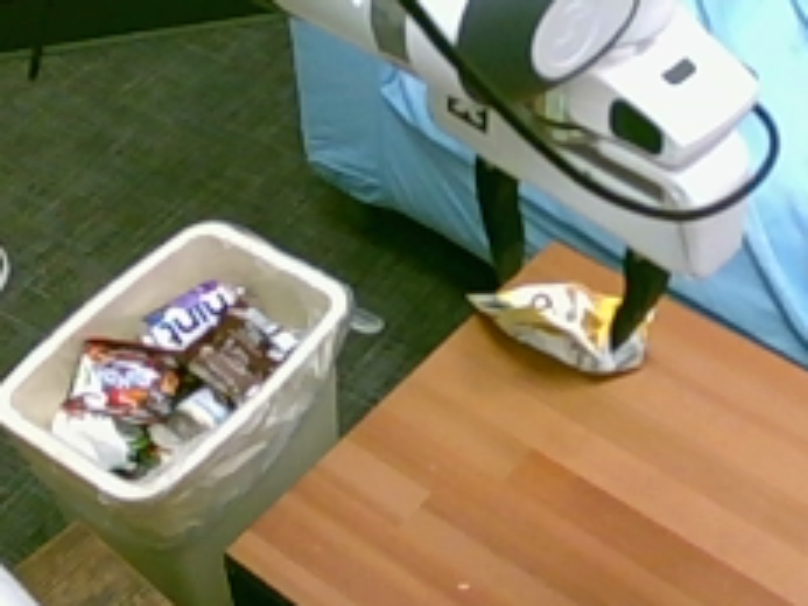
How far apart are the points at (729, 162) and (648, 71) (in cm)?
6.1
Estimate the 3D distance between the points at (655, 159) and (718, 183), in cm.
3.4
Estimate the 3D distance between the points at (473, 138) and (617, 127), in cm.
13.4
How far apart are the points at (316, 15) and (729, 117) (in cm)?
20.3
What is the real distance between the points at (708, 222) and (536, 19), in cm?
17.5
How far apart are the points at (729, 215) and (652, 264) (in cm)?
6.2
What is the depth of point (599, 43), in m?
0.589
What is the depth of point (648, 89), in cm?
65.1
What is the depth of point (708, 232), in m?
0.680
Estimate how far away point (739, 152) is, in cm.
67.8
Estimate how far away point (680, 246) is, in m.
0.699
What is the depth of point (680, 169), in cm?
66.0
